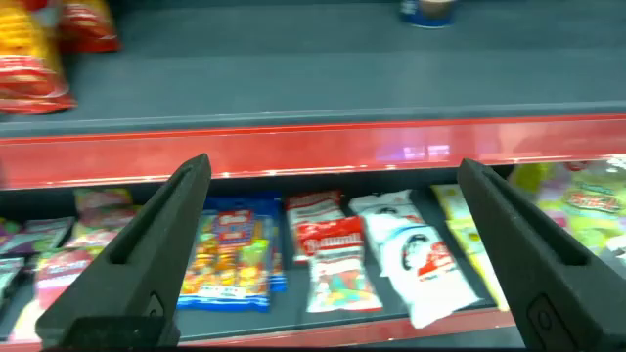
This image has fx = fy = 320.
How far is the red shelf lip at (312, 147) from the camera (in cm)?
23.3
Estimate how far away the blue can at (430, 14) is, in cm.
33.2
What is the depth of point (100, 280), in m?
0.074
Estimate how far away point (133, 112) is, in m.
0.240
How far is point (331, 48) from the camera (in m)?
0.316
